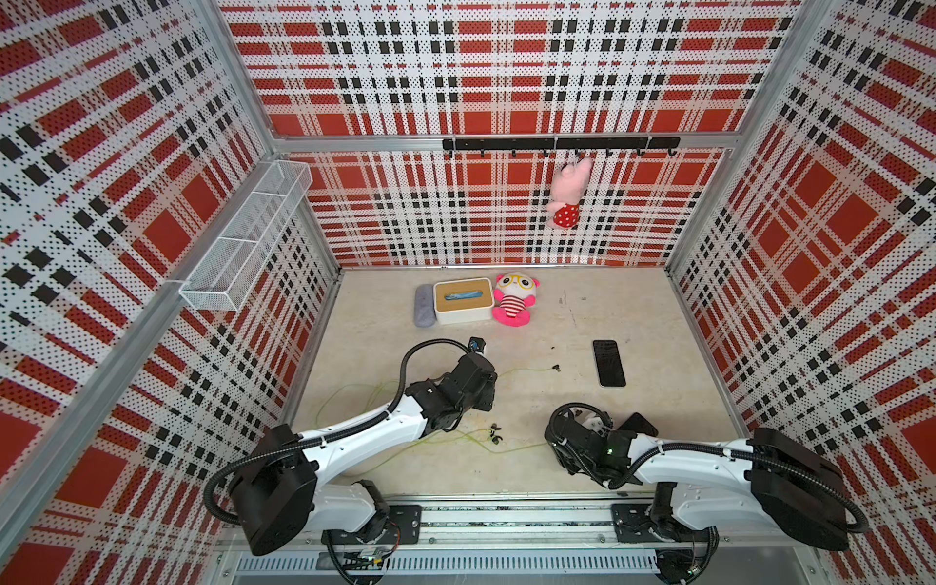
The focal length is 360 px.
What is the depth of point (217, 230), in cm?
71.4
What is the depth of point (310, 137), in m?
0.911
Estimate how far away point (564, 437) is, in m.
0.636
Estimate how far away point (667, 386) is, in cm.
95.2
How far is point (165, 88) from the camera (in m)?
0.632
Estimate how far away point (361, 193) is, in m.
1.048
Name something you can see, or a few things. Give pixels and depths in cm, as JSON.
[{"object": "white wire mesh basket", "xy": [223, 282], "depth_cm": 69.3}, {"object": "black hook rail", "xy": [479, 145], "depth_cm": 90.1}, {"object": "pink pig plush hanging", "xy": [569, 182], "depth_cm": 92.7}, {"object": "metal base rail", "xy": [421, 536], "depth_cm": 73.8}, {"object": "grey oval pad", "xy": [425, 316], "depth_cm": 106.8}, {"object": "pink owl plush toy", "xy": [516, 292], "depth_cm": 108.1}]
